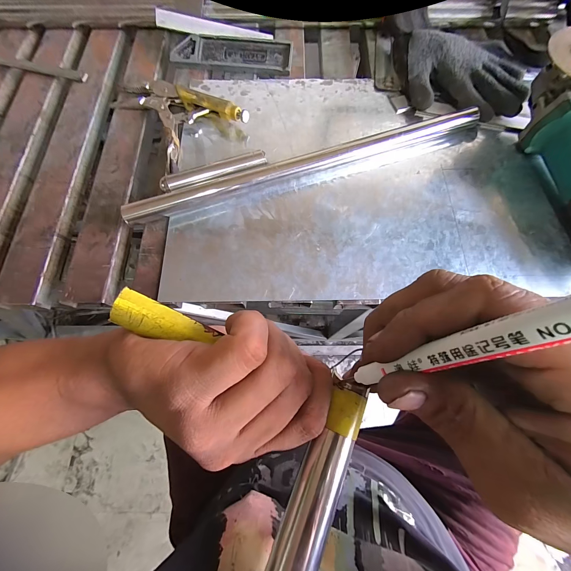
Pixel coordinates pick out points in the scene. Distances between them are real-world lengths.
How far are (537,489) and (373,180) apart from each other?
315 millimetres

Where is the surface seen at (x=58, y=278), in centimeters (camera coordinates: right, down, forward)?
(-27.3, -0.9, 31.2)

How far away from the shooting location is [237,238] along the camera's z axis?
306mm

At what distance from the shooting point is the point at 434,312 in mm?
96

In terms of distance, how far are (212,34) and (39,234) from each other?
37.3 cm

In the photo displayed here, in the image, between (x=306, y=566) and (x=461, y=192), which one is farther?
(x=461, y=192)

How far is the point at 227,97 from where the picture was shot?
37.6cm

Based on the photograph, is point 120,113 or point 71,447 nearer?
point 120,113

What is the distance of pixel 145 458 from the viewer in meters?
0.980

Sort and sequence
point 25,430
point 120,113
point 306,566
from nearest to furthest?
point 306,566 < point 25,430 < point 120,113

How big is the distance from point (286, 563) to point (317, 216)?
0.293 m

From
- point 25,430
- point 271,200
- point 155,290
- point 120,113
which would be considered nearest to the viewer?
point 25,430

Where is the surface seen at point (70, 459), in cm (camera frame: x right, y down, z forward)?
(-80.4, 65.1, 96.7)

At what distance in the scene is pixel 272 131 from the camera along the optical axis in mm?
355

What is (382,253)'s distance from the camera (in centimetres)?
30.0

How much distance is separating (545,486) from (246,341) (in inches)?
4.62

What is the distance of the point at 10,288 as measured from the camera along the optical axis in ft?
0.929

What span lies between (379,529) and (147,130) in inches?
22.99

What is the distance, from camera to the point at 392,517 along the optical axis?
295 mm

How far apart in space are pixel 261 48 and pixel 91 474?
1.382 metres

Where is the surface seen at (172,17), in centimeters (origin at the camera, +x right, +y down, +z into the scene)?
(-16.4, -38.9, 37.5)

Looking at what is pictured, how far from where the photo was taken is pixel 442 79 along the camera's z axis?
14.21 inches

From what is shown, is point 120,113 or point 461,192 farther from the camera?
point 120,113
